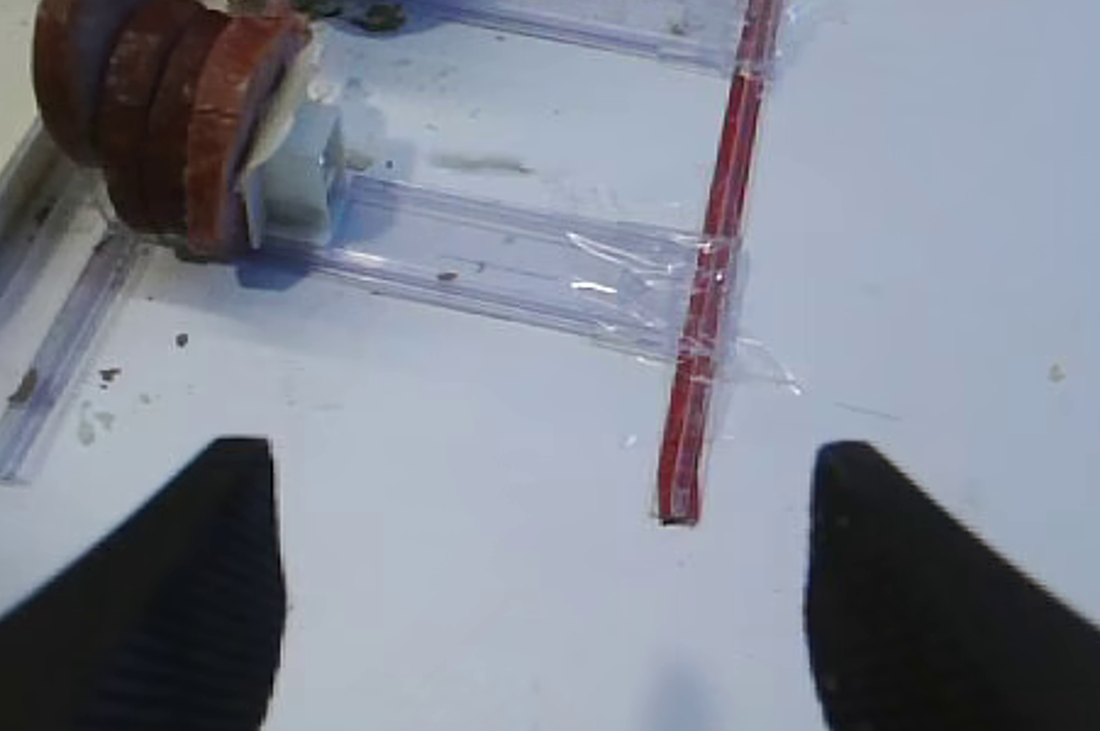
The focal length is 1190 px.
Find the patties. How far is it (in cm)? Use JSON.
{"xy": [162, 120], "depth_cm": 29.9}
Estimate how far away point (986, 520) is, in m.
0.30
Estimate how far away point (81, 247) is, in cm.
34.0
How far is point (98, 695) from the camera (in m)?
0.08
